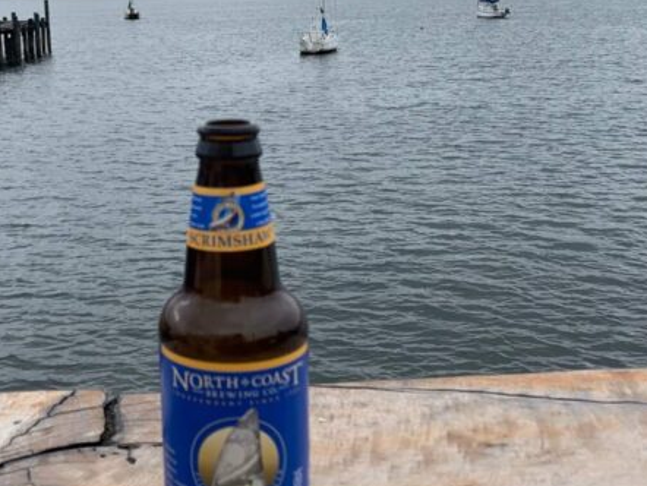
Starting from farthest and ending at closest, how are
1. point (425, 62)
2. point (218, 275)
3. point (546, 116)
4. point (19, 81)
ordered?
point (425, 62) → point (19, 81) → point (546, 116) → point (218, 275)

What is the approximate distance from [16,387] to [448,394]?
9991 mm

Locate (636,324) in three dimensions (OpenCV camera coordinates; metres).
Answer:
(4.69, 1.19, 14.88)

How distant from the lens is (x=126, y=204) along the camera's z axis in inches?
849

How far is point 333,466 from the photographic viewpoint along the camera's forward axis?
2.51 meters

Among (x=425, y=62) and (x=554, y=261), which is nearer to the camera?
(x=554, y=261)

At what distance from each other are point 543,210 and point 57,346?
11.8m

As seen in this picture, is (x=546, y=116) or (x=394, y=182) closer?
(x=394, y=182)

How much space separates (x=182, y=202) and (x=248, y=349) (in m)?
20.3

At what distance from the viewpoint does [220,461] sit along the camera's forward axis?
74.3 inches

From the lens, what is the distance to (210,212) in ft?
6.20

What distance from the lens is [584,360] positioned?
45.0 feet

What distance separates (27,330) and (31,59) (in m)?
53.0

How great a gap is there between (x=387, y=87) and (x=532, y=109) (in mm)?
10590

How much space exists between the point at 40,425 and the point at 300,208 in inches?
723

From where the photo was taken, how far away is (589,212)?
2085 cm

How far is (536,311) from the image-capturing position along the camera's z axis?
15.3 metres

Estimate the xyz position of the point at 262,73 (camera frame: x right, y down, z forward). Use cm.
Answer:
(-368, -1026, 5492)

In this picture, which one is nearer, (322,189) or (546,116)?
(322,189)

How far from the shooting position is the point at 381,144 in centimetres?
2928

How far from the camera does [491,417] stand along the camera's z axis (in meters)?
2.79

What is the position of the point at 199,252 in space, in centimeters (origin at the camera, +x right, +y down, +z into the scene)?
(-26, 2, 193)

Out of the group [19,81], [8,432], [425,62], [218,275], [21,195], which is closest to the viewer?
[218,275]
